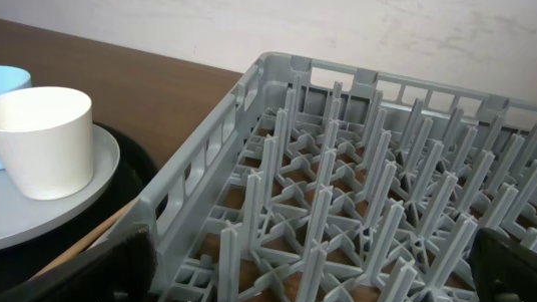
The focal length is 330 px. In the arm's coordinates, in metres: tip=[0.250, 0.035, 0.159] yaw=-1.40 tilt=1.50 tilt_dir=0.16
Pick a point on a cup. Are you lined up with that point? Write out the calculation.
Cup: at (41, 114)
Spot straight below the gripper: below the image
Gap right in the image ≈ -0.240 m
Gap up in the image ≈ 0.201 m
Image right, in the arm's axes = (cos(yaw), sin(yaw)) = (cos(-1.40), sin(-1.40)) = (0.170, -0.985)
Image up, in the arm's axes = (-sin(yaw), cos(yaw)) = (0.985, 0.170)
Move = gap right × image right + gap up × image up = -0.240 × (0.170, -0.985) + 0.201 × (0.985, 0.170) = (0.157, 0.271) m
New position = tip + move = (0.250, 0.035) + (0.157, 0.271) = (0.407, 0.306) m
Length of the move = √(0.157² + 0.271²) = 0.313 m
Lined up (within 0.02 m)? 0.313 ≥ 0.02, so no
